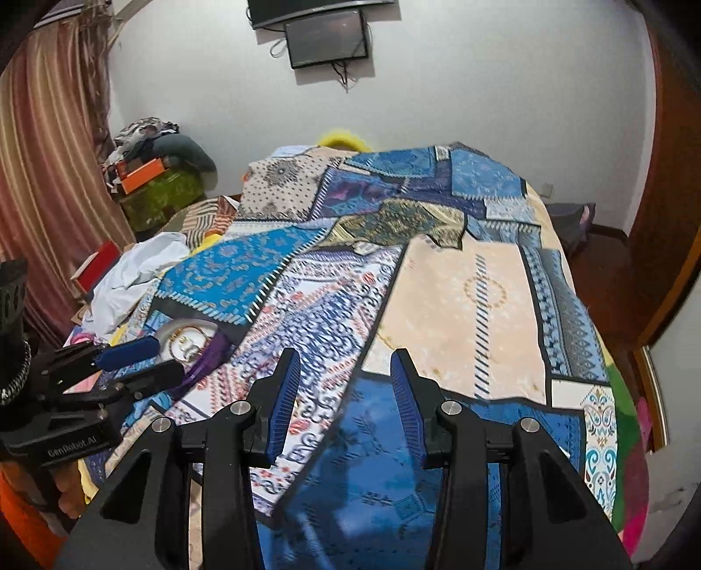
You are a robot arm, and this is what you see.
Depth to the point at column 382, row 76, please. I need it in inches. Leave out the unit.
40.7
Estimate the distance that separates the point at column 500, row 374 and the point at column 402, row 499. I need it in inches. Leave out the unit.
5.4
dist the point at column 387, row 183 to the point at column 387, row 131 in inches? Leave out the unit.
32.6
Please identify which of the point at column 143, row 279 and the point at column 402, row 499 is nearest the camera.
point at column 402, row 499
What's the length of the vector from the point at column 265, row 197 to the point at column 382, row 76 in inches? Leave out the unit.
39.7
